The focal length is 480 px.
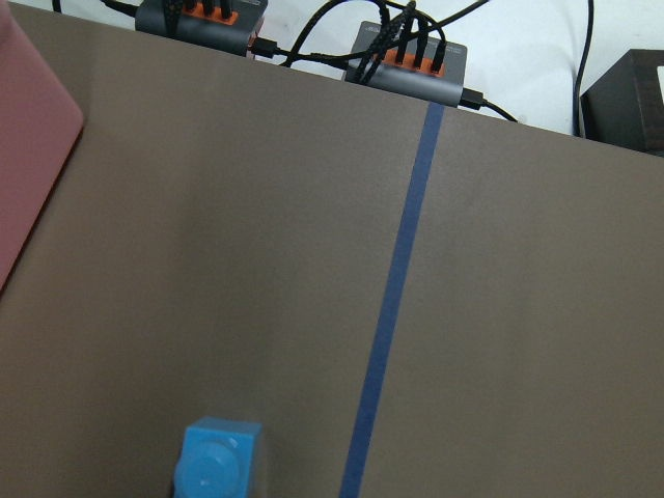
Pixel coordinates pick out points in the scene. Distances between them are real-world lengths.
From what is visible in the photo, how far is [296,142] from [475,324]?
148 mm

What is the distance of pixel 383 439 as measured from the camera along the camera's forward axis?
254 millimetres

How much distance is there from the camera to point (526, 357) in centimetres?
26.7

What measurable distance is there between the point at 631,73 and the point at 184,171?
1.070 ft

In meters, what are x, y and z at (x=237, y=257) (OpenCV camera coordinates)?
(-0.054, 0.006, 0.271)

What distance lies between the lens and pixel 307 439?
25.2cm

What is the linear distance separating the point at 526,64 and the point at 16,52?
0.39 m

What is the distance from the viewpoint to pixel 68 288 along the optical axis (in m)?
0.26

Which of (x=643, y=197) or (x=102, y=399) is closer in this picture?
(x=102, y=399)

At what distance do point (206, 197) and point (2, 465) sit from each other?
17.3 cm

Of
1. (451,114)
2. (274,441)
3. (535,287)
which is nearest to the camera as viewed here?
(274,441)

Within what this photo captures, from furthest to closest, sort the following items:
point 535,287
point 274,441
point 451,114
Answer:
point 451,114, point 535,287, point 274,441

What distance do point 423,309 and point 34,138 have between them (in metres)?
0.22

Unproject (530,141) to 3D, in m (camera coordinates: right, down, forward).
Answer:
(0.121, -0.065, 0.295)

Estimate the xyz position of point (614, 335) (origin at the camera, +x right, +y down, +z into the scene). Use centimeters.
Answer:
(16.0, 5.0, 27.2)

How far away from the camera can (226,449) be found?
0.671 ft

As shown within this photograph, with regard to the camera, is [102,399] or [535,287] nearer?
[102,399]

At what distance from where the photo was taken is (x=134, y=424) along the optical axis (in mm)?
250

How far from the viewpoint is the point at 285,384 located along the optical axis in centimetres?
25.8

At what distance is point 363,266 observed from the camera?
0.898 feet

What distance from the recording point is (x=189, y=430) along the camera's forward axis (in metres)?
0.22

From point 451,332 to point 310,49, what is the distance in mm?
284

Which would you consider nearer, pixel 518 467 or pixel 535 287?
pixel 518 467
